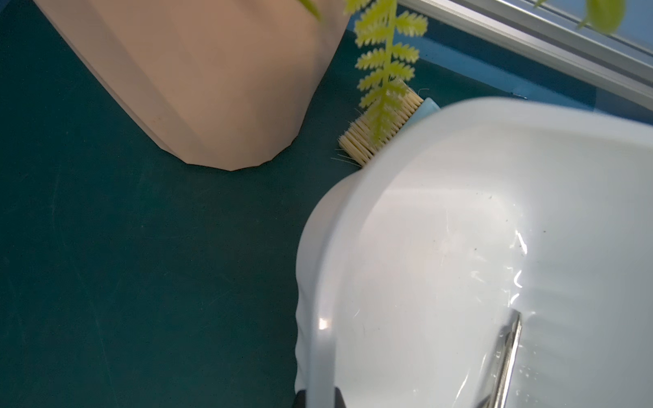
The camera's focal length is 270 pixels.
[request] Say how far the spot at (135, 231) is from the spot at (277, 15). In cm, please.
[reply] 17.2 cm.
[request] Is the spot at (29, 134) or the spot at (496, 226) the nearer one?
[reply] The spot at (496, 226).
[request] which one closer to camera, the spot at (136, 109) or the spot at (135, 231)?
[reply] The spot at (136, 109).
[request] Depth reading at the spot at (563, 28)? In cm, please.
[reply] 27.3 cm.
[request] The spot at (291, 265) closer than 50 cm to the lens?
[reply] Yes.
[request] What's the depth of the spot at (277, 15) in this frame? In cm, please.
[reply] 12.1 cm.
